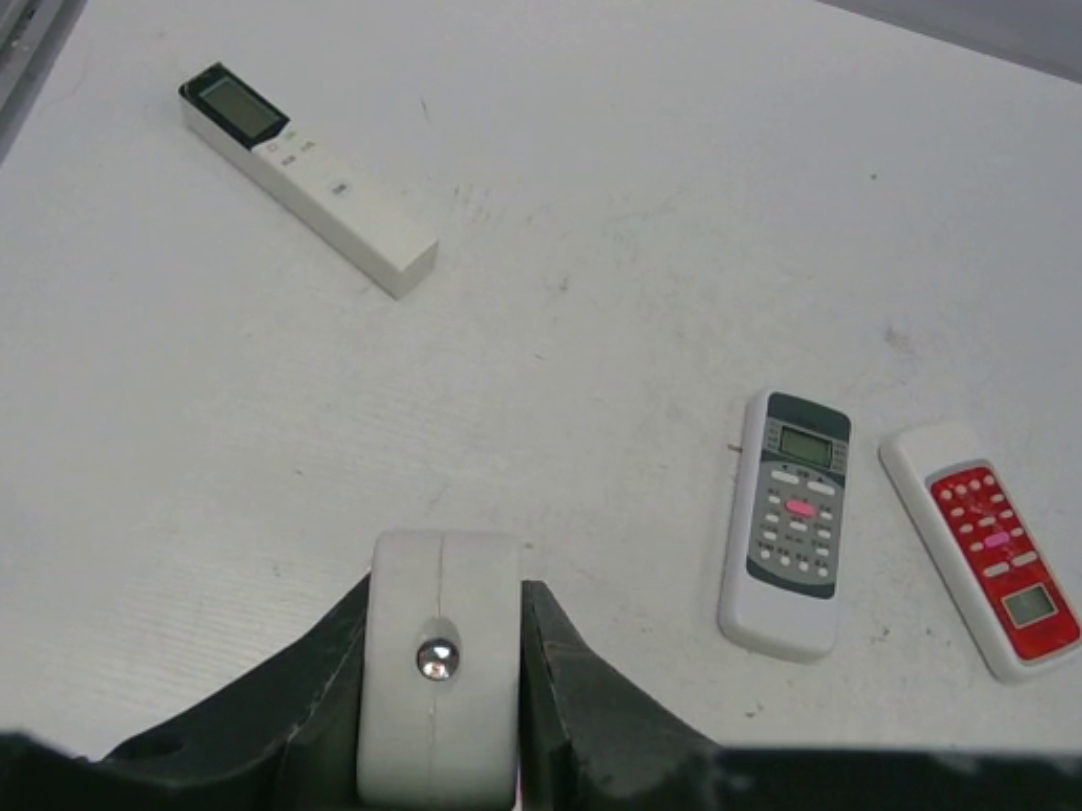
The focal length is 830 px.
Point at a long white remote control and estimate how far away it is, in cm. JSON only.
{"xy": [334, 198], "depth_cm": 40.2}
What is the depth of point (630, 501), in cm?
39.9
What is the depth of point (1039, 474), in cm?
44.7
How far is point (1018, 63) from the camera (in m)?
0.577
